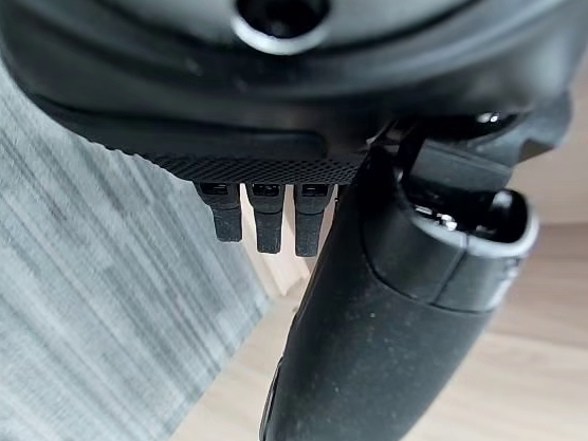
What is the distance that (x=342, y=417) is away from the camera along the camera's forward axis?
70 millimetres

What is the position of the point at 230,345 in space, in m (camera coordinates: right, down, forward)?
(-0.147, 0.284, 0.715)

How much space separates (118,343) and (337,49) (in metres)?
0.661

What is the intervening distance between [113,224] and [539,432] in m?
0.667

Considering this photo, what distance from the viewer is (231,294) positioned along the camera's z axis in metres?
0.724

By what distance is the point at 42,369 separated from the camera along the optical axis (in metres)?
0.498

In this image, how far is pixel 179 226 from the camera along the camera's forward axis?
2.115 ft

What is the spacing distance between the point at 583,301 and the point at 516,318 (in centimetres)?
8.3

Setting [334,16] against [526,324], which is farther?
[526,324]

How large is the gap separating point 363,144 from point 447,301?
0.112 feet

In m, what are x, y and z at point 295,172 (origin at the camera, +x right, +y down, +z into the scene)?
(0.000, -0.014, 0.093)

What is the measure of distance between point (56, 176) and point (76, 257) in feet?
0.436

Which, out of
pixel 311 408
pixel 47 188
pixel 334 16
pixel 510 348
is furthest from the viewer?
pixel 47 188

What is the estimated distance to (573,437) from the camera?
0.313 m

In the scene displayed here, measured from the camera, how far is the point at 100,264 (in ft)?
1.814

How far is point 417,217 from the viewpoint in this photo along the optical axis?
54 mm

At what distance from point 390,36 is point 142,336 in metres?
0.673

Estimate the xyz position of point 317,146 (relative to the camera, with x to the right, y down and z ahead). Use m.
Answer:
(0.005, -0.015, 0.067)

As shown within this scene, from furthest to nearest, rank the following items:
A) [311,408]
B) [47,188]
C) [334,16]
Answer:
1. [47,188]
2. [311,408]
3. [334,16]

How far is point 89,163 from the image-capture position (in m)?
0.544

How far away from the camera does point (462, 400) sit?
39.1 centimetres

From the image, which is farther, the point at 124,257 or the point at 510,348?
the point at 124,257

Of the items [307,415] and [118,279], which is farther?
[118,279]
